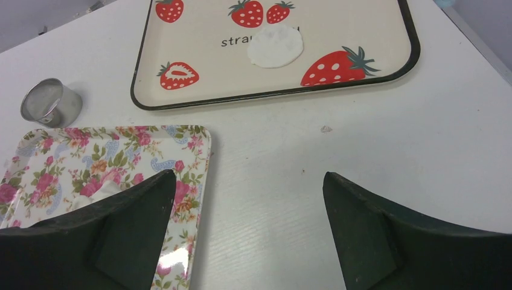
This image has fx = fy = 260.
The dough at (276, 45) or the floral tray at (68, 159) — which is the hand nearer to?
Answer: the dough
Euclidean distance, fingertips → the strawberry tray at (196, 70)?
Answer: approx. 9.9 inches
